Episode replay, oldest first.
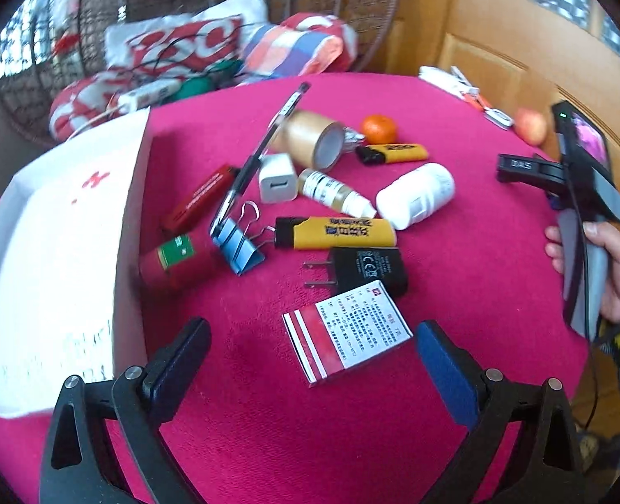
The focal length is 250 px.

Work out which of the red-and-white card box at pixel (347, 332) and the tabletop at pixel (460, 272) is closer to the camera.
the red-and-white card box
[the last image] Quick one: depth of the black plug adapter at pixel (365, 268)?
approx. 14.0 cm
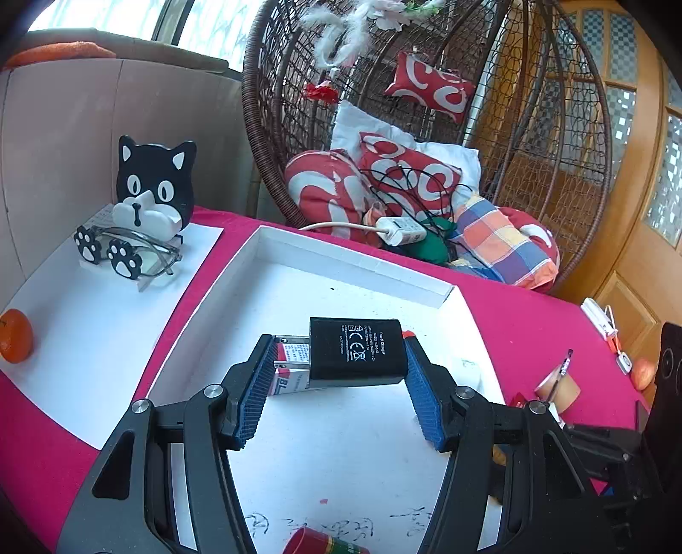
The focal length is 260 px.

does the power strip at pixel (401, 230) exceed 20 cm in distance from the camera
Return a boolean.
true
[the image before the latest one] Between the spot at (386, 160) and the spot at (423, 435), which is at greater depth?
the spot at (386, 160)
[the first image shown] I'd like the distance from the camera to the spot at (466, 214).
approx. 19.6 cm
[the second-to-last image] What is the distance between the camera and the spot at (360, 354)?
approx. 10.6 cm
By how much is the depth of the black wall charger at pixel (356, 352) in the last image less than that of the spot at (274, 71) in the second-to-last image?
34.0 cm
